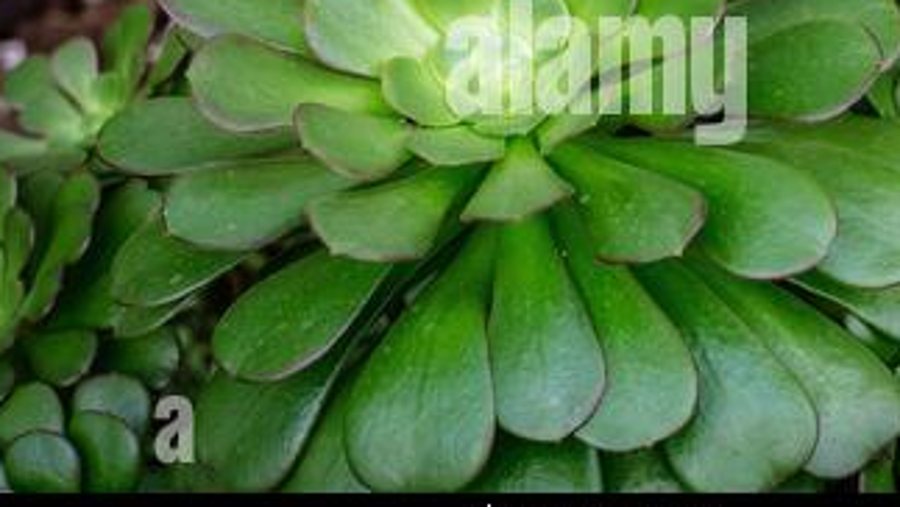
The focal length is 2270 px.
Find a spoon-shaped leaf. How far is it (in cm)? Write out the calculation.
Position in the image: (430, 385)
Endpoints: (397, 488), (480, 235)
Size in the image = √((480 - 397)² + (488 - 235)²) = 266 px
Physical size ≈ 5.9 cm
Depth = focal length × physical size / size in the image = 2270 × 5.9 / 266 = 50.3 cm
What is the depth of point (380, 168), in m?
0.512
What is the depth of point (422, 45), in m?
0.551
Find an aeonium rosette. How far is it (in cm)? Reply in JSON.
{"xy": [544, 160], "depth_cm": 53.7}
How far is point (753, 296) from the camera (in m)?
0.529
